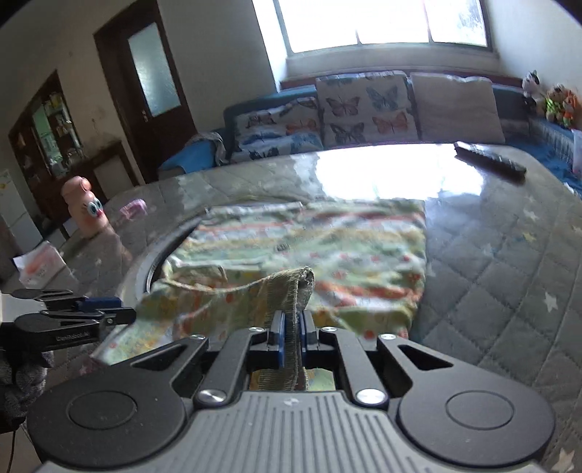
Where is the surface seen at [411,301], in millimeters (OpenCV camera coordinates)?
(104, 43, 215)

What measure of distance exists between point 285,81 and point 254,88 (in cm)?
29.0

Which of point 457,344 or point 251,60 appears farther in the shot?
point 251,60

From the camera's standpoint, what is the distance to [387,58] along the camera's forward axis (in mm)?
1891

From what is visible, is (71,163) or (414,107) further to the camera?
(71,163)

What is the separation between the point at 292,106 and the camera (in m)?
1.673

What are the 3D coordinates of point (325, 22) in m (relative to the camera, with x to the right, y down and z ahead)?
(0.324, -2.219, 1.900)

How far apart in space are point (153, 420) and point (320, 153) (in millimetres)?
609

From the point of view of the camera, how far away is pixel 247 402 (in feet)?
0.178

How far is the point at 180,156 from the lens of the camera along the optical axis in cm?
151.6

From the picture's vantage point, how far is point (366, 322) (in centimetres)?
20.9

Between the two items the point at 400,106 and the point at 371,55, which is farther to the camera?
the point at 371,55

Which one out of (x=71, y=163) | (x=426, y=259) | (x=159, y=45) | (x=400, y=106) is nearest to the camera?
(x=426, y=259)

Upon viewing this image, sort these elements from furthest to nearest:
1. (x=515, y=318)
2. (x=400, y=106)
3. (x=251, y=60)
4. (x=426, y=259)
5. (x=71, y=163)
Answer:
(x=71, y=163) → (x=251, y=60) → (x=400, y=106) → (x=426, y=259) → (x=515, y=318)

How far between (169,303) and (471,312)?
0.303m

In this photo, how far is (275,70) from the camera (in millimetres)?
1797

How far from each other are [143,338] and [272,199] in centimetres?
29.9

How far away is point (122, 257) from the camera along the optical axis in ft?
1.388

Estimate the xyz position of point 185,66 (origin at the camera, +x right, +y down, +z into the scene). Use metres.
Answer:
(-0.886, -1.553, 1.743)

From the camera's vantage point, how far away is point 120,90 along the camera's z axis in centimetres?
202.0

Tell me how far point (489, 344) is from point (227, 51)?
7.536 feet

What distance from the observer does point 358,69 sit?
1.944 m

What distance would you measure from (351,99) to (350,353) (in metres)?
1.797
